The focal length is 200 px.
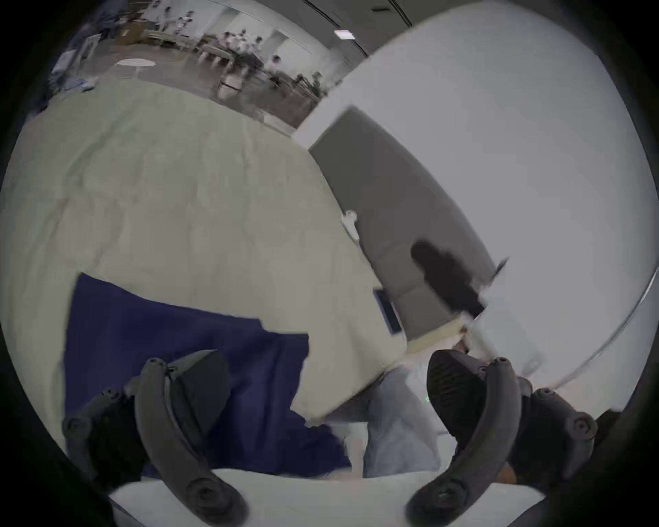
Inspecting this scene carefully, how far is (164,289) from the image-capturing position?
207mm

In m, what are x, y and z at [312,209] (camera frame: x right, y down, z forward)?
(-0.062, -0.193, 0.669)

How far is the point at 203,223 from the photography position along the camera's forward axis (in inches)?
12.33

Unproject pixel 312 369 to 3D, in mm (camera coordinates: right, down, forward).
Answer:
(-31, 191, 322)

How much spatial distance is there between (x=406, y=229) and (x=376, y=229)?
0.120 m

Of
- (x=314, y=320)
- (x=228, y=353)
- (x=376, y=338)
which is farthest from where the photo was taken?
(x=376, y=338)

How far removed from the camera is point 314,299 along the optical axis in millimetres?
431

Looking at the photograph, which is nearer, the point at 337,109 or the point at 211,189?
the point at 211,189

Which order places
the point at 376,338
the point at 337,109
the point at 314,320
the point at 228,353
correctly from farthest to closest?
the point at 337,109 > the point at 376,338 > the point at 314,320 > the point at 228,353

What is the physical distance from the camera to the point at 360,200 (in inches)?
31.02

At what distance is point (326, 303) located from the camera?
1.489ft

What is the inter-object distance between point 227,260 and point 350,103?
1.271 metres

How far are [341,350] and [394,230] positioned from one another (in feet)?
1.559

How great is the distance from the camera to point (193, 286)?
0.246 metres

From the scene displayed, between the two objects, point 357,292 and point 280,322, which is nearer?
point 280,322

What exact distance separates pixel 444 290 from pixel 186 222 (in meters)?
0.432

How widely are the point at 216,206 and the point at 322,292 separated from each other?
313 millimetres

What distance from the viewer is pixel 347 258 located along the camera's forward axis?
2.145 ft

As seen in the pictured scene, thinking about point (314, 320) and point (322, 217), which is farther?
point (322, 217)

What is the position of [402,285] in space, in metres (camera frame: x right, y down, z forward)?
(0.261, 0.076, 0.666)

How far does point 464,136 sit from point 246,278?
2.932 ft

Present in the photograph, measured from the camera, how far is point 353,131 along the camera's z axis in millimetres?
839

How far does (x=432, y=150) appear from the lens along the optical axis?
636mm
